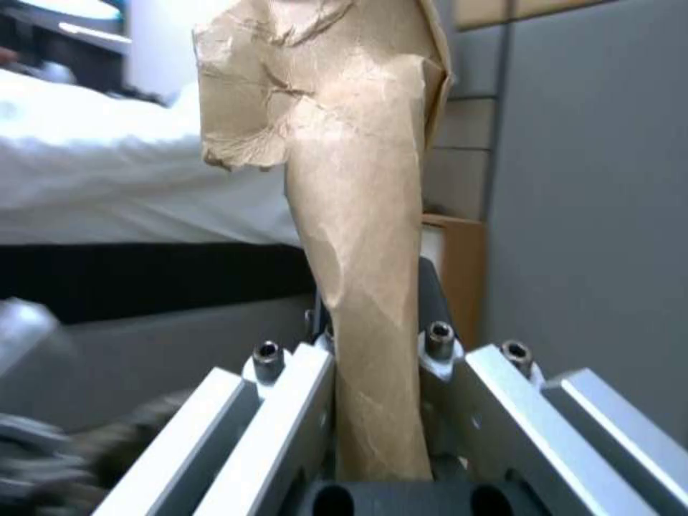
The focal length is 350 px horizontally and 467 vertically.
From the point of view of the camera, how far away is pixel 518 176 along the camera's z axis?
3.496 feet

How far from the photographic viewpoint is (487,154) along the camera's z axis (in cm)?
112.9

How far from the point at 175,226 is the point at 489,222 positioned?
0.924 meters

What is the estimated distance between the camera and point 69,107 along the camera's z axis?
680 millimetres

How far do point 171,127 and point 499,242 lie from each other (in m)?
0.963

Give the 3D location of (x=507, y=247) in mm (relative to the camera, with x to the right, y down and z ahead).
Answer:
(510, -20, 1097)

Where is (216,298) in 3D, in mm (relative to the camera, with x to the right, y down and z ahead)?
(-349, 86, 945)

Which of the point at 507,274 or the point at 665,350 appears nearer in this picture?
the point at 665,350

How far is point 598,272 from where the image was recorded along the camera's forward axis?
3.060 feet

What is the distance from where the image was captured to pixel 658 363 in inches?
33.57

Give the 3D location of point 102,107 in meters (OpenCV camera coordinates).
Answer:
(-0.507, -0.231, 0.720)

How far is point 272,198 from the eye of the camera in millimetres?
998

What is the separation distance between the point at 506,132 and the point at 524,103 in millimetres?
78

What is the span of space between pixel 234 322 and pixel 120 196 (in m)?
0.385

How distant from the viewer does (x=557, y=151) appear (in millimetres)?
991

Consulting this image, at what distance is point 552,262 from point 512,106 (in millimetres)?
377

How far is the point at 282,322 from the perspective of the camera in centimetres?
113.3

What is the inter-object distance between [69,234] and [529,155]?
1178 mm

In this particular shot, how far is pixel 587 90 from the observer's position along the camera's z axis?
3.069ft

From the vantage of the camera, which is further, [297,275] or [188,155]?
[297,275]

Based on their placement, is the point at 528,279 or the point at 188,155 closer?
the point at 188,155
